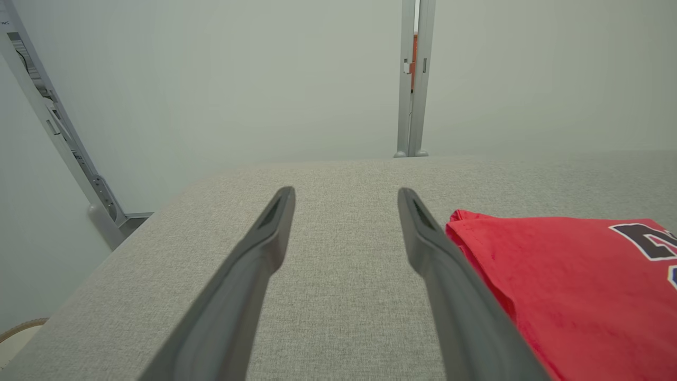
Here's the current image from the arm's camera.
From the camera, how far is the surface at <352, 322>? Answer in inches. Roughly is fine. About 8 in
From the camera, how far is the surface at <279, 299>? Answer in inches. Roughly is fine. About 9 in
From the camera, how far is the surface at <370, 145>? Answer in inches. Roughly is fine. About 31 in
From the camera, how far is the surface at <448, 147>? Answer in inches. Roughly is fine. About 31 in
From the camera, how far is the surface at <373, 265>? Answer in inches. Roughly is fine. About 10 in
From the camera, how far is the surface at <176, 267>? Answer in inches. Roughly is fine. About 11 in
